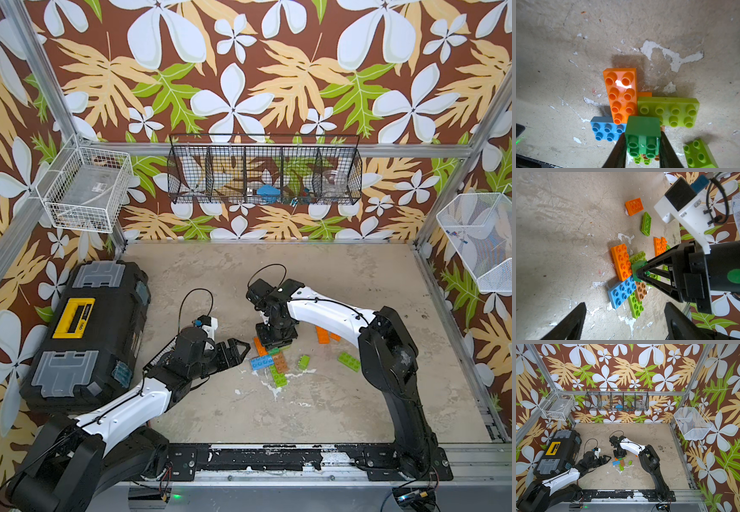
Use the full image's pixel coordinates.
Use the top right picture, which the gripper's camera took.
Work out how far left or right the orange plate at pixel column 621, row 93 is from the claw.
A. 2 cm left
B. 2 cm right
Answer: A.
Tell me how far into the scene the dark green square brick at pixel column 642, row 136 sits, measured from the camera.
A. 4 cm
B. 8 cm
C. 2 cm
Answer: B.
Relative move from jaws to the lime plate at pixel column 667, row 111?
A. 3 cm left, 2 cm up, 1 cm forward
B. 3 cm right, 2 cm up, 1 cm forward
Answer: B.
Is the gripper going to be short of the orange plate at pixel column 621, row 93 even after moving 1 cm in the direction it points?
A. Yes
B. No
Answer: A.
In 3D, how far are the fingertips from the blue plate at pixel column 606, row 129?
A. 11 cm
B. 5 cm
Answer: B.
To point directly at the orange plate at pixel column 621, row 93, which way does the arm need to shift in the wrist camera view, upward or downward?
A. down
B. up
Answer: B.
